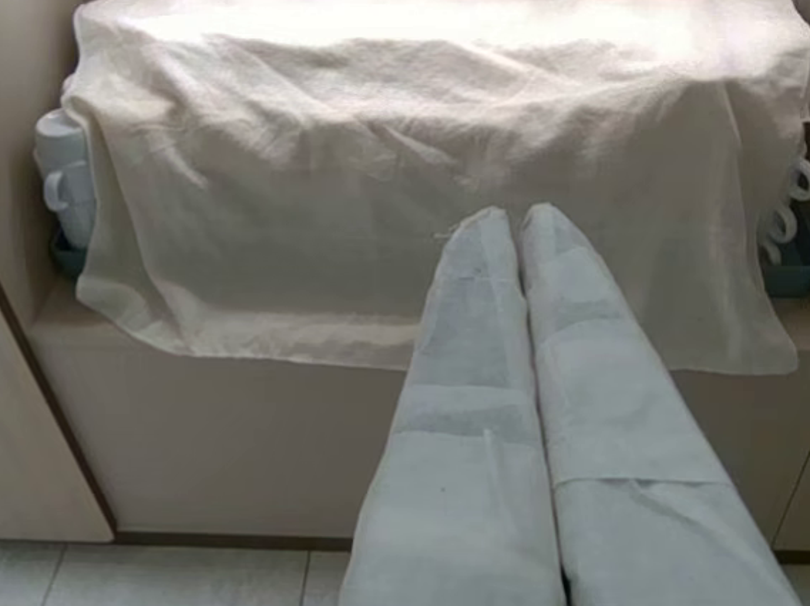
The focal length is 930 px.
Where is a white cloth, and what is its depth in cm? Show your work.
Pixel: (312, 111)
Endpoints: (95, 169), (788, 178)
Size in the image = √((788 - 95)² + (178 - 169)²) = 693 px
True size ≈ 67.2 cm
Depth = focal length · true size / size in the image = 930 · 67.2 / 693 = 90.2 cm
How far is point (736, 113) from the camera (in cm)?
85.6
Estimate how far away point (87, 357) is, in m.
0.967
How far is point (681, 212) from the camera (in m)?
0.876
